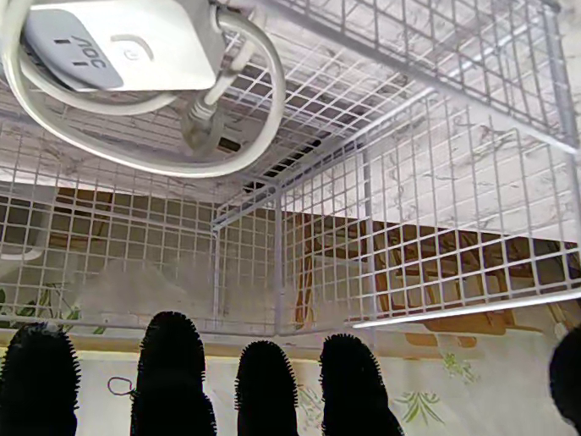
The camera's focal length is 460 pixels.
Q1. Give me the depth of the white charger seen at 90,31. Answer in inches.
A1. approx. 7.2 in

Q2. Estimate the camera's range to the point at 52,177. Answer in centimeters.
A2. approx. 47.4 cm

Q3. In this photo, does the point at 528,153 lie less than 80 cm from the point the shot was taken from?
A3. yes

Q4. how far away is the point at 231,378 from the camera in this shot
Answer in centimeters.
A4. approx. 67.9 cm

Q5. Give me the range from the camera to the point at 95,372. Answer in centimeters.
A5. approx. 63.2 cm

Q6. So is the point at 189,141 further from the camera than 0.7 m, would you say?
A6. no

